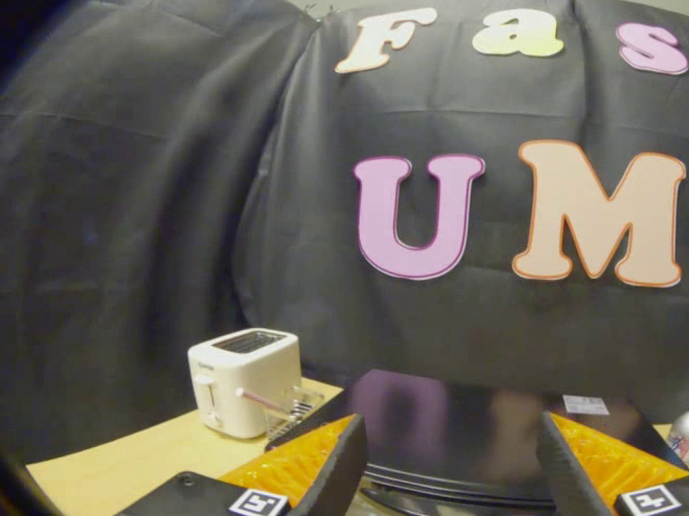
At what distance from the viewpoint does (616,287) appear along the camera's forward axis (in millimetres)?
483

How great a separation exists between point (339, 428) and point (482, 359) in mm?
580

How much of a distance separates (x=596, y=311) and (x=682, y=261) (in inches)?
8.68

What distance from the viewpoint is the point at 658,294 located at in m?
0.437

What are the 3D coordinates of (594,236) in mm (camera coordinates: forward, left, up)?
(507, -450, 56)

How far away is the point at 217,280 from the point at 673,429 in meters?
1.002

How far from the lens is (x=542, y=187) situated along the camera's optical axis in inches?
22.04

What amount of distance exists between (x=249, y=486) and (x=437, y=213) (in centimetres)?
66.0

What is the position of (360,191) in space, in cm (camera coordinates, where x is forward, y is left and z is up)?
(77.2, -3.0, 17.2)

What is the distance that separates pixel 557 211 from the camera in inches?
21.42

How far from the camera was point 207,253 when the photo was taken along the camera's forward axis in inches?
31.98

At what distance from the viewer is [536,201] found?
1.852ft

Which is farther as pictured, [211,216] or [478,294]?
[211,216]

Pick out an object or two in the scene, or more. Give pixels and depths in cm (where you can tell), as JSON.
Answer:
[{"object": "clear wire-like rack", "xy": [295, 408]}, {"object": "small pale label", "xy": [586, 404], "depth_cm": 27.1}, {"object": "black cloth wall", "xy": [127, 239]}, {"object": "wooden table", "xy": [127, 474]}]

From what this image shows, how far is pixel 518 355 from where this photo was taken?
1.892 ft

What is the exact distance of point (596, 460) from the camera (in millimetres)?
69

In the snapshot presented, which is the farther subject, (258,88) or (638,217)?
(258,88)
